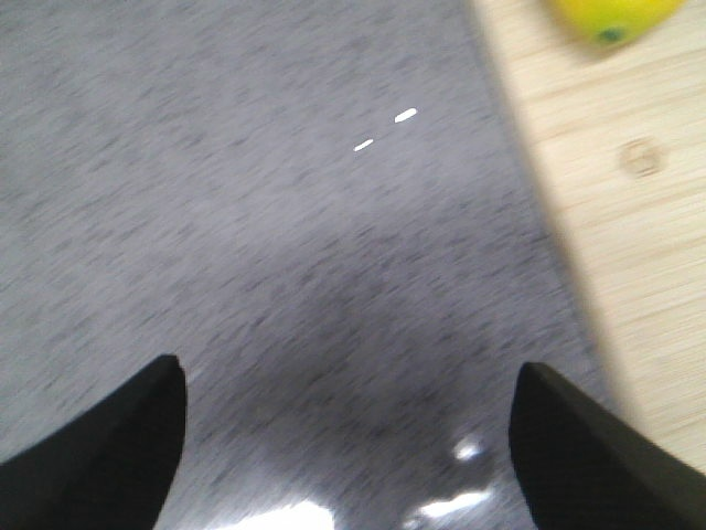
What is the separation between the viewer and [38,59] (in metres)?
0.272

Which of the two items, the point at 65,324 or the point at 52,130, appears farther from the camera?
the point at 52,130

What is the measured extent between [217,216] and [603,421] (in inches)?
7.57

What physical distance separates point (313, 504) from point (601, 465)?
0.514ft

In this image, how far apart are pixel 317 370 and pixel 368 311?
0.107 ft

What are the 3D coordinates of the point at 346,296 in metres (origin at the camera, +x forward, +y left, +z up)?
(0.236, 0.003, -0.023)

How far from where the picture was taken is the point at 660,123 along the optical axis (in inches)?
9.21

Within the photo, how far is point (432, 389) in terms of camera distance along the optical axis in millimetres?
224

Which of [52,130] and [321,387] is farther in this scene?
[52,130]

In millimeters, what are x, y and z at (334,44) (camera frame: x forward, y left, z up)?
(270, 9, 98)

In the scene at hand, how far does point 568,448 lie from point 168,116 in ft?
0.758

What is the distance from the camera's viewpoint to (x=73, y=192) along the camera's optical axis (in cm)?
25.2

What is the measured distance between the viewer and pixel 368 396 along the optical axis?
0.224 metres

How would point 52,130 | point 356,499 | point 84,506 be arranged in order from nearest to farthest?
point 84,506 < point 356,499 < point 52,130

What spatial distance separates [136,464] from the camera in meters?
0.088

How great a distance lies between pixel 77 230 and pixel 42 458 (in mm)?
196

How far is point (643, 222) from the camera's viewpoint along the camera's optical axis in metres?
0.223

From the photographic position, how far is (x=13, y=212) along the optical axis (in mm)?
251

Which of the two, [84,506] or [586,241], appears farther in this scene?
[586,241]

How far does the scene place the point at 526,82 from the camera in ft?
0.789

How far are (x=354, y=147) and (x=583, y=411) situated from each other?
0.182 metres

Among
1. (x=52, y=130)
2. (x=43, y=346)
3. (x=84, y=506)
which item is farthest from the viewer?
(x=52, y=130)

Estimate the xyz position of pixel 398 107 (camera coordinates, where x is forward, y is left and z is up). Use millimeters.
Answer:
(259, -22, 64)
